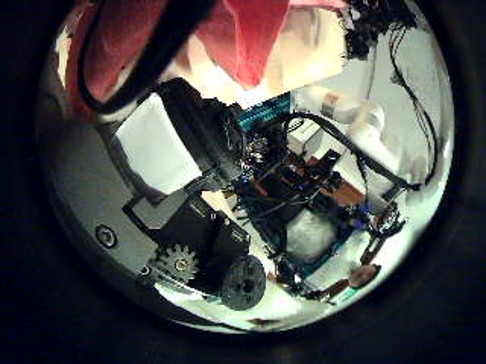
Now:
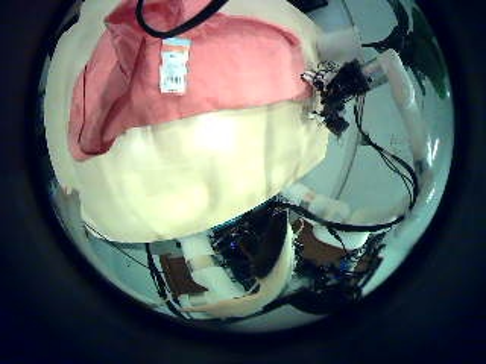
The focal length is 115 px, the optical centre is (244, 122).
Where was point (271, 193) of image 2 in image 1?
[284, 84]
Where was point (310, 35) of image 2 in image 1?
out of view
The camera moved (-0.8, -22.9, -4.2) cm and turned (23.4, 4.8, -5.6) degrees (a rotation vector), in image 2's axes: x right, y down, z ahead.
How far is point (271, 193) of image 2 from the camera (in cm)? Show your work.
In image 1: (284, 84)
Lens distortion: too large to triangulate
Estimated depth ≈ 38.1 cm
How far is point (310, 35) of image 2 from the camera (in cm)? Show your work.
In image 1: out of view, so can't triangulate
Estimated depth ≈ 37.8 cm
